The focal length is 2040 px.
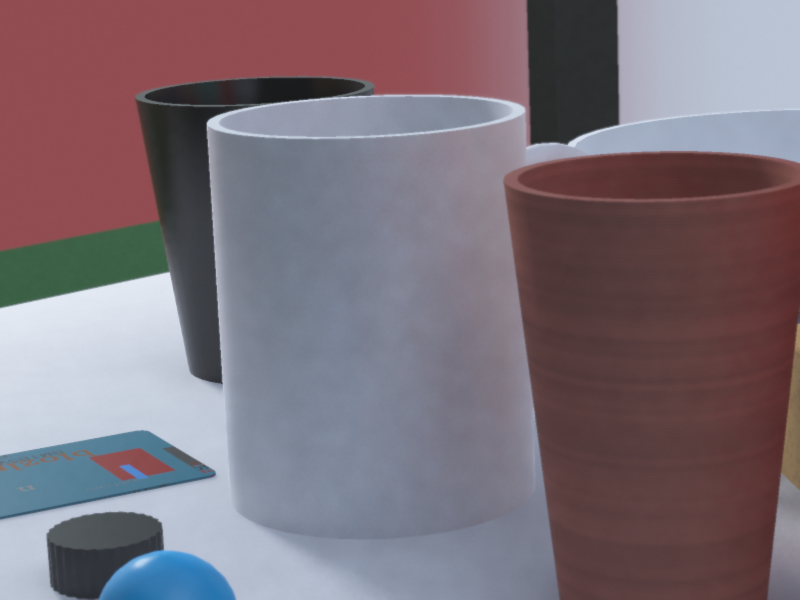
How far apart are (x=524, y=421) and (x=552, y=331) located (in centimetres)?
10.0

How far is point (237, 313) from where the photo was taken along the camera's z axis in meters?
0.513

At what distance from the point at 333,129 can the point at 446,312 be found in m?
0.086

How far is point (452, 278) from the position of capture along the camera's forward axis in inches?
19.61

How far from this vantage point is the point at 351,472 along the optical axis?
1.653ft

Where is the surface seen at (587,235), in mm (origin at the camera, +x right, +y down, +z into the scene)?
(38, -13, 415)

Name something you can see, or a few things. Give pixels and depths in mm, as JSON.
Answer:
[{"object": "cap", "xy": [98, 549], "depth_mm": 471}, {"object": "mug", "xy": [372, 313], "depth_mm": 494}]

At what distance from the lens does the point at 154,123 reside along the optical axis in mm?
642

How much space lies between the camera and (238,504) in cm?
53.0

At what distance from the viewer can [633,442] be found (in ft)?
1.395

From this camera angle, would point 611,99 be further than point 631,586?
Yes

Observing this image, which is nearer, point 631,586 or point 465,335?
point 631,586

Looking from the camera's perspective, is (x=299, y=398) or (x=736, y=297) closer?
(x=736, y=297)

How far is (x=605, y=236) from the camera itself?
0.413 meters

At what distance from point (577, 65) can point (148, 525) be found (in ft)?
5.369

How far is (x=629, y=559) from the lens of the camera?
17.10 inches

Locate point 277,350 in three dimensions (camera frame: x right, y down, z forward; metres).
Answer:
(-0.030, 0.012, 0.504)

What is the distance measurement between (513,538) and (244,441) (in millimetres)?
73
